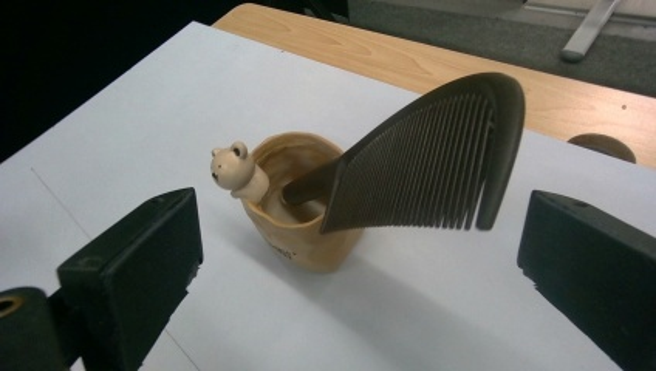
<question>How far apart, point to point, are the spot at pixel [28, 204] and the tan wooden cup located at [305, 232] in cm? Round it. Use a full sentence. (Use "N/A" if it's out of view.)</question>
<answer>Measured in 3D, the distance from the spot at pixel [28, 204] to the tan wooden cup located at [305, 232] is 35 centimeters.</answer>
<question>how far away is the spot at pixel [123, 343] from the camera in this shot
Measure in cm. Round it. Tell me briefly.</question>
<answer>The spot at pixel [123, 343] sits 6 centimeters from the camera.</answer>
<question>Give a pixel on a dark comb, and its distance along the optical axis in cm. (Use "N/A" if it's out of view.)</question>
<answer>[432, 163], 10 centimeters</answer>
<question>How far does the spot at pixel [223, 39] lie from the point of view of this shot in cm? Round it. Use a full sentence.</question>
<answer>Relative to the camera, the spot at pixel [223, 39] sits at a depth of 47 centimeters.</answer>
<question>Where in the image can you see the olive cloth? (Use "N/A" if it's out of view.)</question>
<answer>N/A</answer>
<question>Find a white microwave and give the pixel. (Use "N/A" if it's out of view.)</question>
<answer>N/A</answer>
